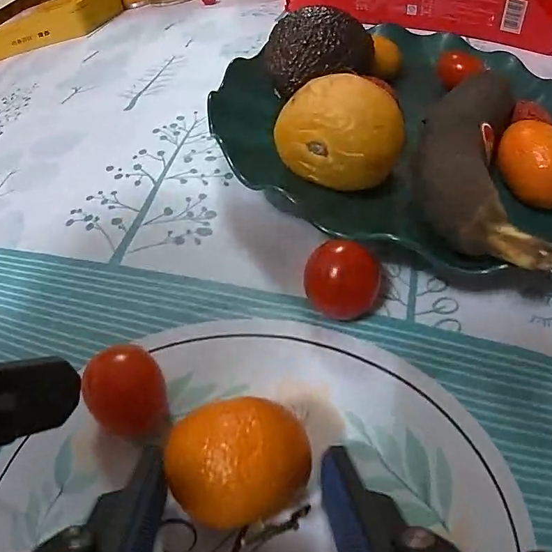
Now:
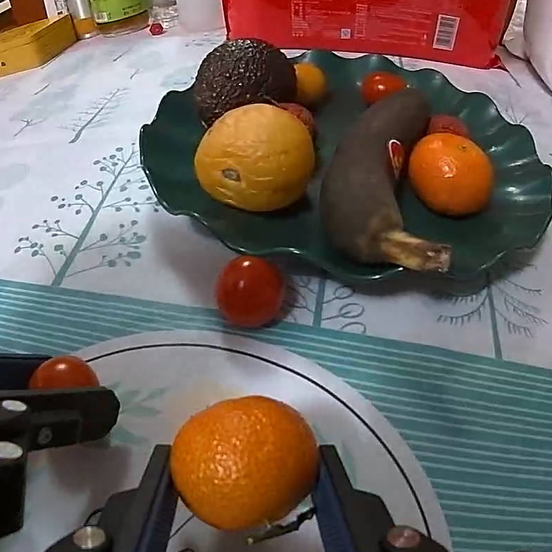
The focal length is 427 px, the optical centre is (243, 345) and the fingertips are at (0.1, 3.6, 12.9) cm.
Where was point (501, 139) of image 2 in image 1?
out of view
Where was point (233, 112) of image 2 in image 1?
[318, 81]
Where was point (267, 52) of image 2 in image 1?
[345, 21]
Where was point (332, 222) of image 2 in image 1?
[431, 208]
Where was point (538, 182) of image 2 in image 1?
out of view
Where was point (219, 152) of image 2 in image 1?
[305, 123]
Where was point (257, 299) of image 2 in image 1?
[350, 289]
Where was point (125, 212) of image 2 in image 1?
[192, 185]
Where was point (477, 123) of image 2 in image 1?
out of view
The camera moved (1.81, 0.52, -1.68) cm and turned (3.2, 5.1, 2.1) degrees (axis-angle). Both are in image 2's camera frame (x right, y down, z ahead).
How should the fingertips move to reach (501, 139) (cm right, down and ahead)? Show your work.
Same point in image 1: out of view, so can't triangulate
Depth by eye ≈ 21.3 cm
Right of the camera ≈ 16.5 cm
Down from the camera ≈ -13.2 cm
From the fingertips = (right, down, depth) - fingertips = (16.5, -13.2, 21.3) - (0.1, 3.6, 12.9) = (16.4, -16.8, 8.4) cm
Between the fingers? no
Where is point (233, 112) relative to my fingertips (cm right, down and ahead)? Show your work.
Same point in image 1: (318, 81)
Lens distortion: too large to triangulate
Depth by eye ≈ 17.8 cm
Right of the camera ≈ -0.5 cm
Down from the camera ≈ -10.9 cm
From the fingertips = (right, down, depth) - fingertips = (-0.5, -10.9, 17.8) - (0.1, 3.6, 12.9) = (-0.6, -14.5, 4.9) cm
Between the fingers? no
